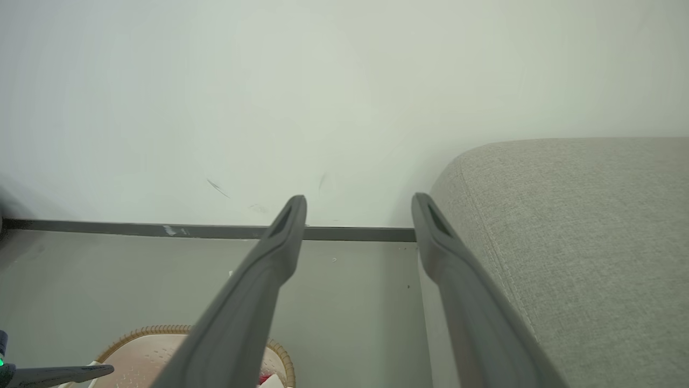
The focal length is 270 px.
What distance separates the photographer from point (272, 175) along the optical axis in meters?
0.568

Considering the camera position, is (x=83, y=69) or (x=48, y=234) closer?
(x=83, y=69)

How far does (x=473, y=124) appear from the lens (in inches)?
17.54

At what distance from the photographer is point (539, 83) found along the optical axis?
0.391 m

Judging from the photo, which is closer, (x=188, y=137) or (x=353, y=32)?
(x=353, y=32)

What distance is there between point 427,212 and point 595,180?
254mm

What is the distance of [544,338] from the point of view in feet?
0.552

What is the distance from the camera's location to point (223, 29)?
397 millimetres

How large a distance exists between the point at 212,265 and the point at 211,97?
0.395 meters

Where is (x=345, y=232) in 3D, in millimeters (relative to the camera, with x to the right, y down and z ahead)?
(1, 94, 651)

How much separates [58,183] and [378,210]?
828mm

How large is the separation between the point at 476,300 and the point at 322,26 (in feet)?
1.366

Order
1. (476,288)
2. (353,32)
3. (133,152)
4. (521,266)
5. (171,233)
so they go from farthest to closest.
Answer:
(171,233) → (133,152) → (353,32) → (521,266) → (476,288)

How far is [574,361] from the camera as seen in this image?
15.2 cm

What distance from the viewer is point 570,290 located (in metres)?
0.178

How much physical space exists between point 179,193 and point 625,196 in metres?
0.758

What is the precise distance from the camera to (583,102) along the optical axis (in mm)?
399

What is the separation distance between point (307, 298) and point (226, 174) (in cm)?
31.7

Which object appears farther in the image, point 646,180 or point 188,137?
point 188,137

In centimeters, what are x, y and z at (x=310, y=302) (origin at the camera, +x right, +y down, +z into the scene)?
(-7.1, 22.4, 55.3)

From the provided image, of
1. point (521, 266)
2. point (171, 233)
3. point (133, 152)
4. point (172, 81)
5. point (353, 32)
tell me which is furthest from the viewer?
point (171, 233)

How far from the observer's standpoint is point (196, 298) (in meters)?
0.579

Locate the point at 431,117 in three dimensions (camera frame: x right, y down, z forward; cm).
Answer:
(14.3, -12.7, 44.5)
